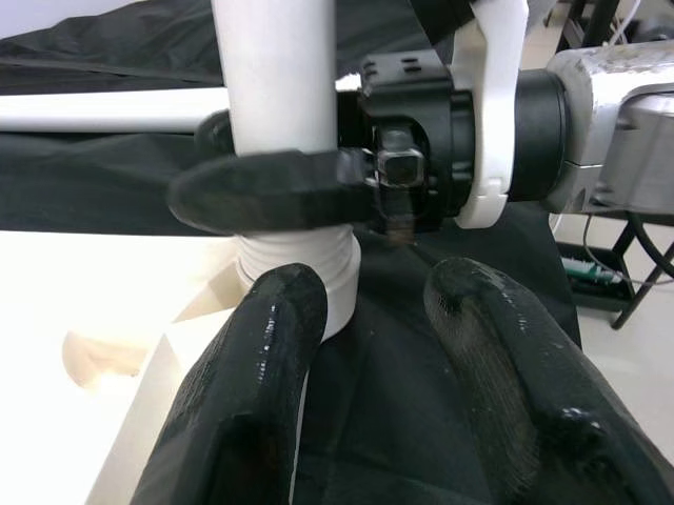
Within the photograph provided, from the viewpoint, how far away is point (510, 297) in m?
0.072

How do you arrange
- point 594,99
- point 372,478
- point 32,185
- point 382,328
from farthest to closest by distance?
1. point 32,185
2. point 382,328
3. point 372,478
4. point 594,99

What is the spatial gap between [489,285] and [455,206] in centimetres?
7.6

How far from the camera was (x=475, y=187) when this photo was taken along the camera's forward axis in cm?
14.1

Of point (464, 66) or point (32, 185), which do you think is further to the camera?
point (32, 185)

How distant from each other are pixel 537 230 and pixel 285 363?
0.250 meters

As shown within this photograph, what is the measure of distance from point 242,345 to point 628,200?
0.146m

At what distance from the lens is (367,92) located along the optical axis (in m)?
0.138

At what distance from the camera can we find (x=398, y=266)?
9.91 inches

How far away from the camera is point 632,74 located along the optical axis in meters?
0.131

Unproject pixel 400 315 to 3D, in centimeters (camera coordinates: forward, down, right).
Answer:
(22.6, 3.4, 3.1)

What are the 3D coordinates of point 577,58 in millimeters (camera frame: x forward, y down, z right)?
(139, -63, 77)

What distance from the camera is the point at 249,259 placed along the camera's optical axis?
0.176 m

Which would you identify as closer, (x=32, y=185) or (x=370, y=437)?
(x=370, y=437)

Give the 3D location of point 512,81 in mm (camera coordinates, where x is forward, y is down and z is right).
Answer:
(128, -51, 51)

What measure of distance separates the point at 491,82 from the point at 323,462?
153mm

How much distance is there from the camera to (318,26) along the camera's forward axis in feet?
0.425

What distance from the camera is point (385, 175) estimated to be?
13.2 cm

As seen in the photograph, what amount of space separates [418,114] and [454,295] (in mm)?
75

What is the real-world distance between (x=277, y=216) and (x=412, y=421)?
0.110 metres

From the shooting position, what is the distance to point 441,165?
0.136m

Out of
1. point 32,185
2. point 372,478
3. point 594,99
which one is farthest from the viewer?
point 32,185

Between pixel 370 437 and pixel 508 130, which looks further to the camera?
pixel 370 437
